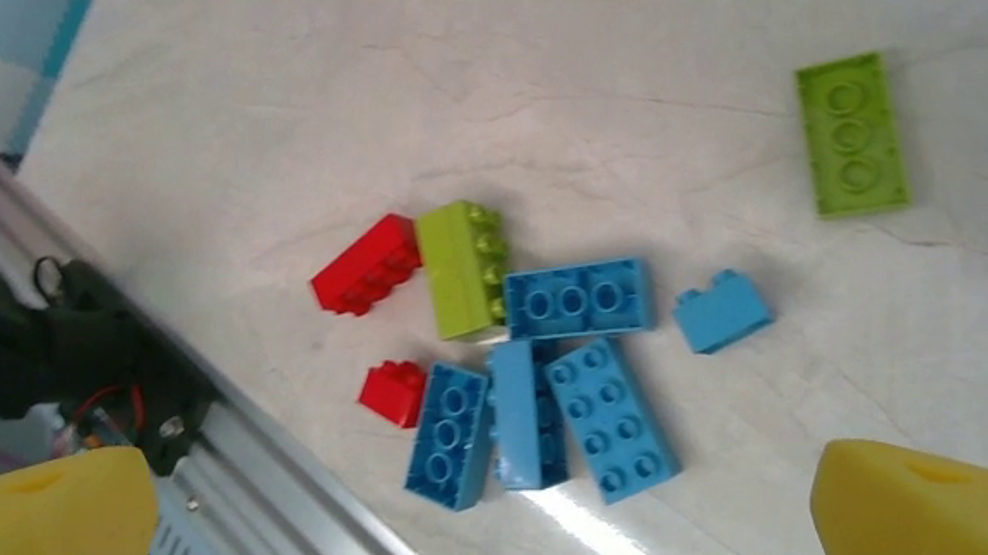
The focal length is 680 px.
Operator: What lateral direction should the gripper take to retreat from the light blue lego @ <714, 317>?
Robot: left
Operator: To head to the lime green brick @ <464, 249>, should the blue brick @ <598, 393> move down or up in the image?
Robot: up
Operator: which way should the gripper go, right or left, to give the blue brick @ <598, 393> more room?
Robot: left
